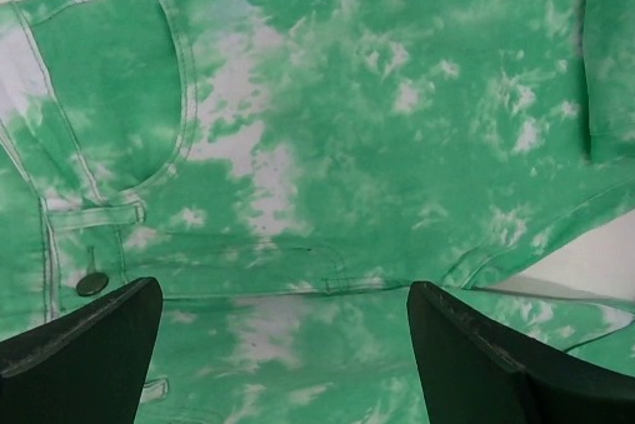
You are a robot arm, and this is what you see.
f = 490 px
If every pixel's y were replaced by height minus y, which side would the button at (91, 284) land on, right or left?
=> left
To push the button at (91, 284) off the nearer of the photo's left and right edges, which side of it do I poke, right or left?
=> right
